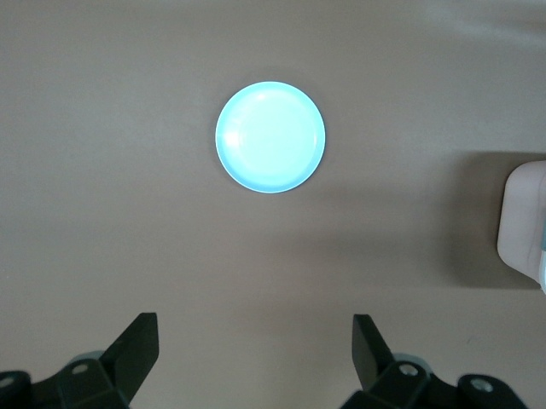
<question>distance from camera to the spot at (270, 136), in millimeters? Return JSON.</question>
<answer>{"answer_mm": 570}</answer>
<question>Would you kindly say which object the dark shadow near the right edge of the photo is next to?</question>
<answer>The white, rounded object</answer>
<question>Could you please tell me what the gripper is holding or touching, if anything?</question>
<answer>The gripper does not appear to be holding anything.</answer>
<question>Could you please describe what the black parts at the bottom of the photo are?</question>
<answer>The gripper's fingers</answer>
